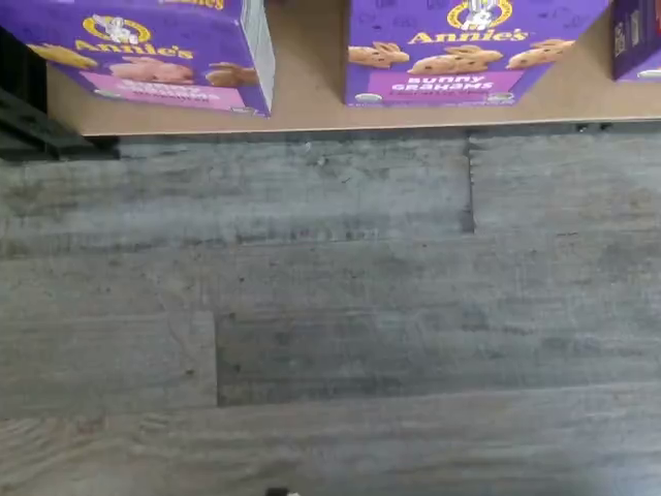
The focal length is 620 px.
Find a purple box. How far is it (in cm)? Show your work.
Location: (418, 52)
Edge pixels: (348, 53), (563, 53)
Span in pixels = 563 - 348 = 215 px
True span ≈ 13.4 cm
Depth = focal length × true span / span in pixels = 620 × 13.4 / 215 = 38.6 cm
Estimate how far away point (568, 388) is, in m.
0.562
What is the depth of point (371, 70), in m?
0.417
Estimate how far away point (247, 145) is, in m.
0.574
